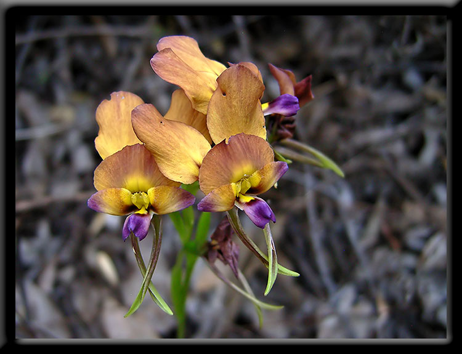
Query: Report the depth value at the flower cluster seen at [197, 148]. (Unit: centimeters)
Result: About 12.7 centimeters from the camera.
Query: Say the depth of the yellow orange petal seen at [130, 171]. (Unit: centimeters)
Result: Looks like 12.6 centimeters.
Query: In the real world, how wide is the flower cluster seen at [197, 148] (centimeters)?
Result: 4.9 centimeters
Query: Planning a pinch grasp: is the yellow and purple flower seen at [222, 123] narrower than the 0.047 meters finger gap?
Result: yes
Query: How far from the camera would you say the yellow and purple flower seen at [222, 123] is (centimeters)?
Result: Depth: 12.6 centimeters.
